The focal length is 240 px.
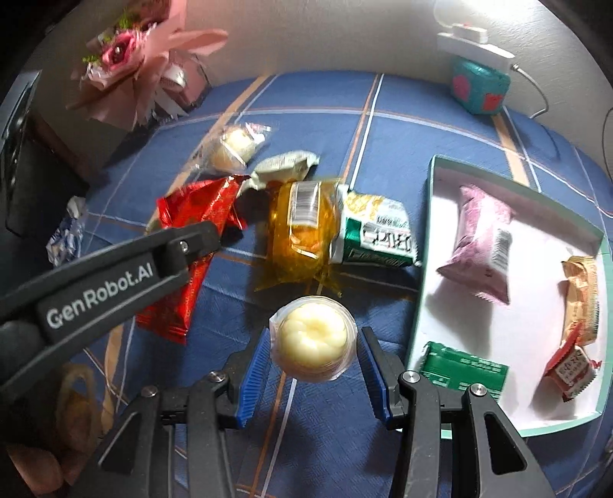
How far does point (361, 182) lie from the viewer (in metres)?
0.221

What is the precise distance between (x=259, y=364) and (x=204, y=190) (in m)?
0.169

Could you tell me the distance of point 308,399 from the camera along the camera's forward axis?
0.536ft

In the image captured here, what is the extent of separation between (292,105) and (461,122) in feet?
0.821

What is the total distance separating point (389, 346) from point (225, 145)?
253 mm

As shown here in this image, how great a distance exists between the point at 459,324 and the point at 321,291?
4.66 inches

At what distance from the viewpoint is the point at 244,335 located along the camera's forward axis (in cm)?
18.9

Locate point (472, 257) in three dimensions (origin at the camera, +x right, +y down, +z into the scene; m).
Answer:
(0.117, -0.008, 0.142)

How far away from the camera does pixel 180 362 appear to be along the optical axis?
0.623ft

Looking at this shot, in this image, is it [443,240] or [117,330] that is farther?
[117,330]

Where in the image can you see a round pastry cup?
[312,337]

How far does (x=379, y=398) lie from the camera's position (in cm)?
7.3

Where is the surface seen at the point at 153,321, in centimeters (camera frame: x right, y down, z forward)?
(-9.2, 3.1, 11.4)

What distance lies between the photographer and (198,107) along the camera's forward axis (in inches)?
14.33

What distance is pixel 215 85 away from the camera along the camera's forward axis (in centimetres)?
39.5

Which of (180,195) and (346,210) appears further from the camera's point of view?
(180,195)

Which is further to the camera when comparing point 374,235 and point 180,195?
point 180,195

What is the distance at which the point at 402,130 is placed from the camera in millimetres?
240
